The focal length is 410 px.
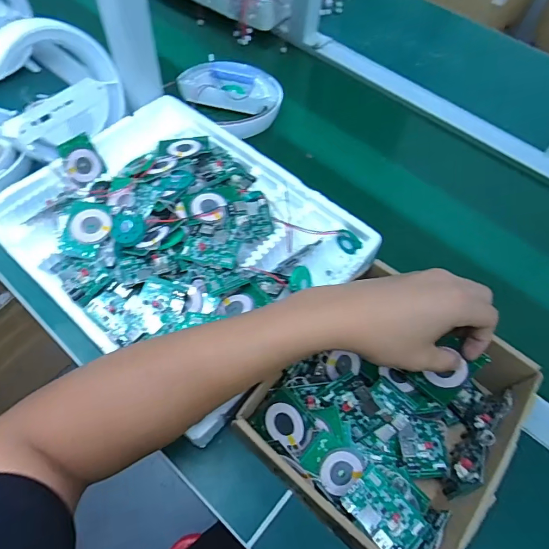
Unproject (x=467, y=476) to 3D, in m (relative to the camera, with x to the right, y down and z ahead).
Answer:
(0.156, 0.164, 0.341)

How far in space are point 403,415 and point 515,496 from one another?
154mm

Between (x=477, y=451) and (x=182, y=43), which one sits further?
(x=182, y=43)

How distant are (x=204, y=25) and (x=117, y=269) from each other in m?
0.539

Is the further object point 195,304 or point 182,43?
point 182,43

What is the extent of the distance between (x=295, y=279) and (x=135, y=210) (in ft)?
0.599

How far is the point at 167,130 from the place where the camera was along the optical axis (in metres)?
0.518

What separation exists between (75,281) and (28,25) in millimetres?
277

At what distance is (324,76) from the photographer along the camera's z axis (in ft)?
2.596

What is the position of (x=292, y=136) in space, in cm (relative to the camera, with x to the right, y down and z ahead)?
(3.6, -27.9, 84.2)

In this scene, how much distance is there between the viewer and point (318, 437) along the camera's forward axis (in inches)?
13.91

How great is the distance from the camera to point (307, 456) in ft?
1.137

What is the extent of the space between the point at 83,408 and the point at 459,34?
2.725ft

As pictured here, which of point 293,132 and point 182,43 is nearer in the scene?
point 182,43

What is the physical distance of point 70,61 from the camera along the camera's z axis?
63.6cm

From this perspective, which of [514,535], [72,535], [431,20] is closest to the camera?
[72,535]

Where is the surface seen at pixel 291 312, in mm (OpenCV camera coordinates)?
(12, 28, 305)

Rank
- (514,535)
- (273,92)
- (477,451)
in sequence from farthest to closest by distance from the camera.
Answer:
(273,92), (514,535), (477,451)

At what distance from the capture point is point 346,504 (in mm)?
337

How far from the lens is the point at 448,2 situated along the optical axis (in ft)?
4.643

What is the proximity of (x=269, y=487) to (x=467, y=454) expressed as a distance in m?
0.175

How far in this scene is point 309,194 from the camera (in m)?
0.464

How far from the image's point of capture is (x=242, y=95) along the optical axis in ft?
1.974
